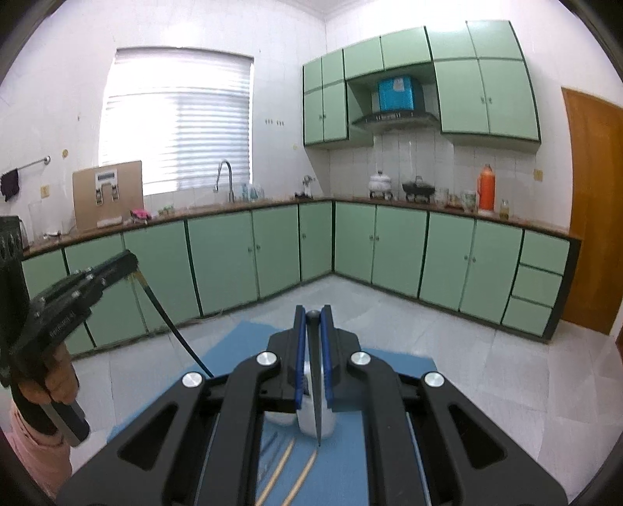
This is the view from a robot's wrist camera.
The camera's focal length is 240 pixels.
(1) Could you check if the blue table located at (408, 364) is closer to the camera than 1 ft? Return a boolean.
Solution: False
(2) please estimate depth for the point at (139, 248)
A rough figure will do. Answer in a sentence.
Solution: In this image, the depth of the point at (139, 248) is roughly 4 ft.
(3) How far does the point at (359, 146) lie from the point of view of this shot? A rough figure will do. Answer in a sentence.
Solution: From the viewpoint of this photo, the point at (359, 146) is 8 ft away.
(4) Estimate depth: the point at (340, 104). A rough figure will do. Answer in a sentence.
Solution: The range from the camera to the point at (340, 104) is 7 ft.
(5) the depth at the point at (224, 65)? A rough figure will do. Answer in a sentence.
Solution: The depth of the point at (224, 65) is 5 ft.
(6) What's the distance to the point at (351, 207) from the camera position? A rough figure will do. Answer in a sentence.
Solution: The z-distance from the camera to the point at (351, 207) is 7 ft.
(7) What's the range from the camera to the point at (332, 50)? A rough figure will do. Answer in a sentence.
Solution: In this image, the depth of the point at (332, 50) is roughly 7 ft.
(8) What depth does the camera see the point at (289, 280) at? A rough figure will do. Answer in a sentence.
Solution: The distance from the camera to the point at (289, 280) is 7 ft.
